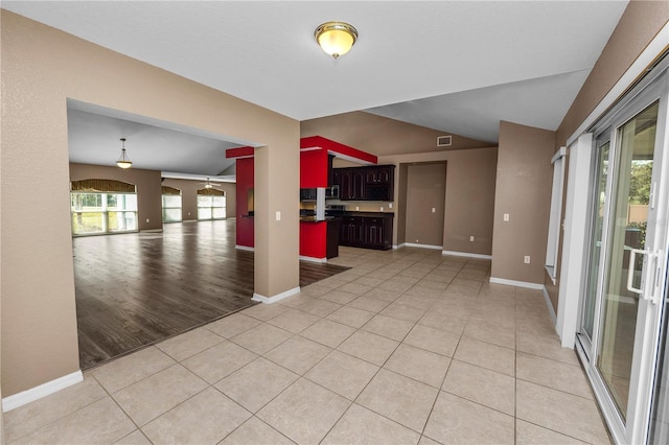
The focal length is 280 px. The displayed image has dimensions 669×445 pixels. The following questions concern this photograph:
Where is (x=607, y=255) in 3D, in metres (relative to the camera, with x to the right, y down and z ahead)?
(2.11, 0.25, 2.16)

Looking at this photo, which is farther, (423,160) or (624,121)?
(423,160)

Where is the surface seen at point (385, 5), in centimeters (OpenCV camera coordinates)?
(29, -123, 159)

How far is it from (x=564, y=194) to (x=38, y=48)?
4903 mm

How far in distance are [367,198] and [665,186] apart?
6779 mm

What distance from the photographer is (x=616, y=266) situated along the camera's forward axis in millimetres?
2070

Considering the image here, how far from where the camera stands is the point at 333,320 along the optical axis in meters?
3.24

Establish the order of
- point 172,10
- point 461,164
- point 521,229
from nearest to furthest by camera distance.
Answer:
1. point 172,10
2. point 521,229
3. point 461,164

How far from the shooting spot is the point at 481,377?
222cm

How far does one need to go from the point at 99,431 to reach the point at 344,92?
327 cm

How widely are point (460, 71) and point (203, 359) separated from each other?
132 inches

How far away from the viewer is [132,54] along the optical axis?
2.17m

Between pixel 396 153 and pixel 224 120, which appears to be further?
pixel 396 153

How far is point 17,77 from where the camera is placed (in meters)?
1.73

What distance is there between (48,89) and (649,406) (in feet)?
12.7

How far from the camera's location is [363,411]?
1.85 m

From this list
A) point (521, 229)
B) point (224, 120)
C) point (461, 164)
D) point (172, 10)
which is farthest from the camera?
point (461, 164)

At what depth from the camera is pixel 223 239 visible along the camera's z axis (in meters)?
9.41

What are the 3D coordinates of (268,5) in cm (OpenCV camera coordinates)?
(-38, -124, 160)

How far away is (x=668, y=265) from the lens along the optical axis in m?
1.27

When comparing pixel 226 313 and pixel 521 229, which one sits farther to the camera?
pixel 521 229

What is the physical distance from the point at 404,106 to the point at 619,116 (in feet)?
13.5

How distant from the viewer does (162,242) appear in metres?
8.66
